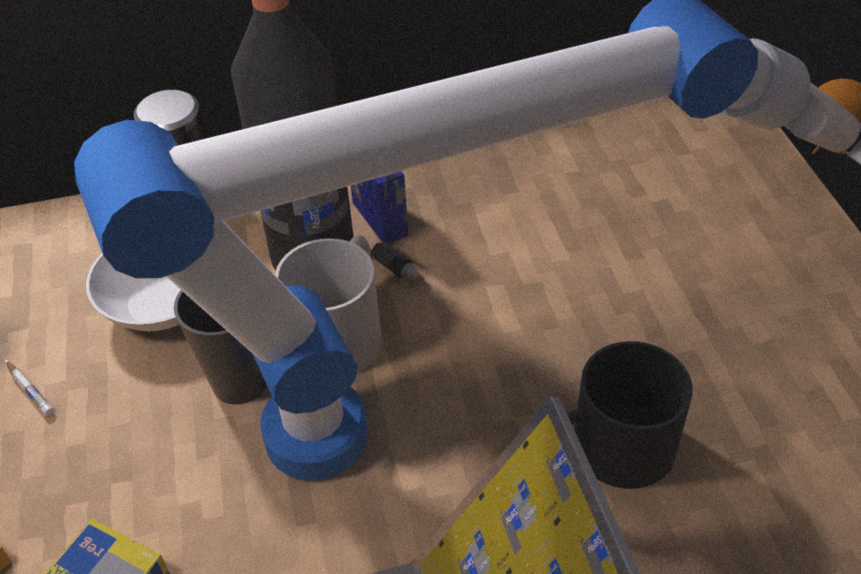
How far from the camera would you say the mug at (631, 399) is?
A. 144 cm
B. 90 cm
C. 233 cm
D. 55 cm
B. 90 cm
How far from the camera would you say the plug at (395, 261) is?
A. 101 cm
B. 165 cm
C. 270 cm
A. 101 cm
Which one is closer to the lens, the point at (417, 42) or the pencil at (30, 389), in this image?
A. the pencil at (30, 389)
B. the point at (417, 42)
A. the pencil at (30, 389)
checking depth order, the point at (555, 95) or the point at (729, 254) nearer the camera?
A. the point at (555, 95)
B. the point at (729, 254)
A. the point at (555, 95)
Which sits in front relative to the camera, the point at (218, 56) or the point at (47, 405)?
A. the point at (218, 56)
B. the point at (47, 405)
B. the point at (47, 405)
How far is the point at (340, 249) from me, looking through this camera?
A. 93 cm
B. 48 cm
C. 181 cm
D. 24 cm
A. 93 cm
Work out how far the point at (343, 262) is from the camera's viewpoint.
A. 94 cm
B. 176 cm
A. 94 cm
